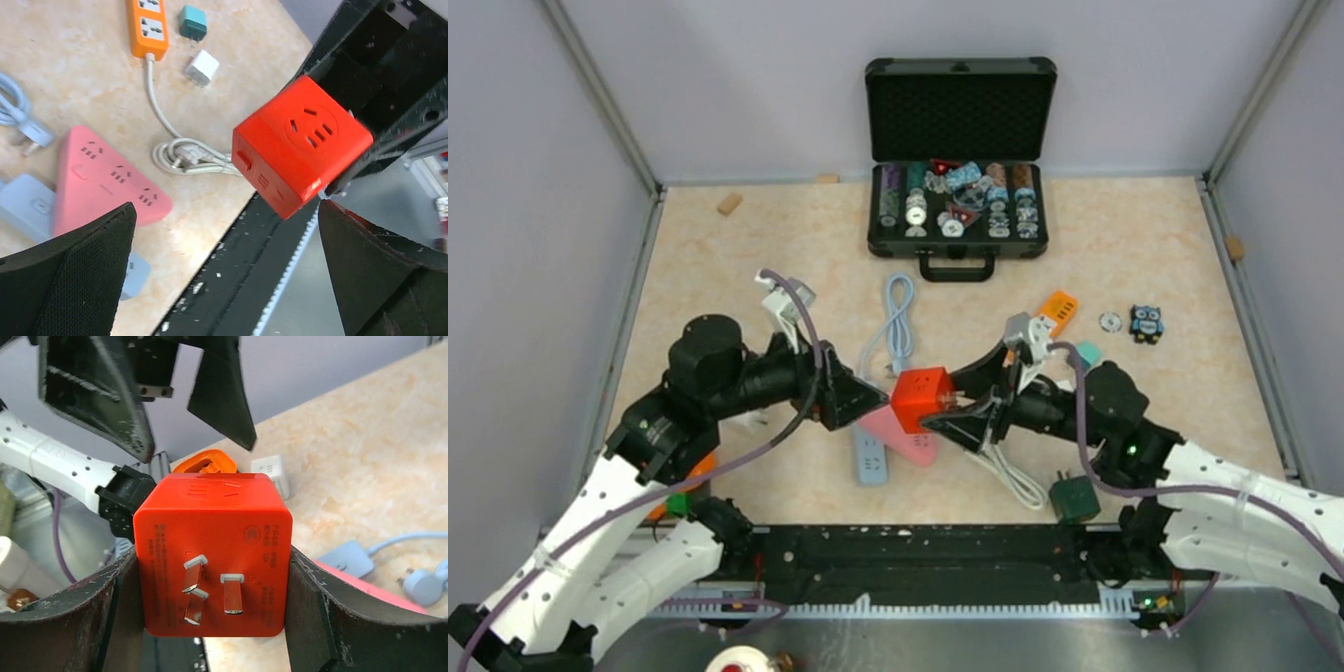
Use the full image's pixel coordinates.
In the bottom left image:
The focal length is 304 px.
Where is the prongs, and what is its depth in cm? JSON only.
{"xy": [231, 593], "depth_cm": 11.3}
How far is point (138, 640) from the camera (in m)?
0.113
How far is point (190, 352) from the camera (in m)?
0.637
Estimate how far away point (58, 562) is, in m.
0.596
